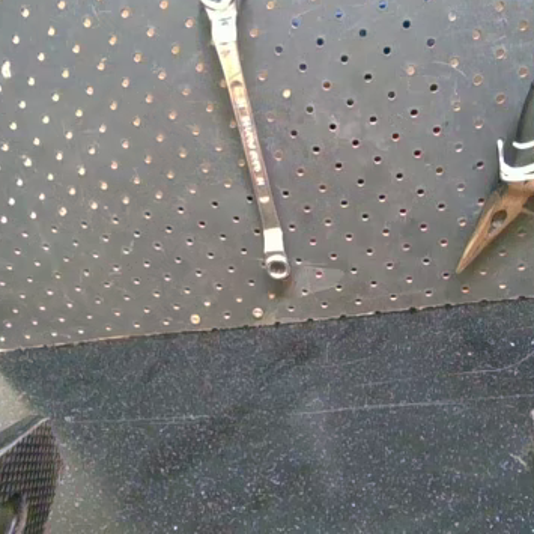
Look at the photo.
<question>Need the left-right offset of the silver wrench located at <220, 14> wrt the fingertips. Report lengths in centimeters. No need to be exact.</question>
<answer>Left: 5 cm</answer>
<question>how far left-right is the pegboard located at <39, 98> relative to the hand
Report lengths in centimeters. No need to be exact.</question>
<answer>Left: 18 cm</answer>
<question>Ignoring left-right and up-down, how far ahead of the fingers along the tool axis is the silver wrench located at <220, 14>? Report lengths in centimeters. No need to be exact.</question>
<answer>~23 cm</answer>
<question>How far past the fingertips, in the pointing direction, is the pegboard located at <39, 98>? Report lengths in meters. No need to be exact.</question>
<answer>~0.26 m</answer>
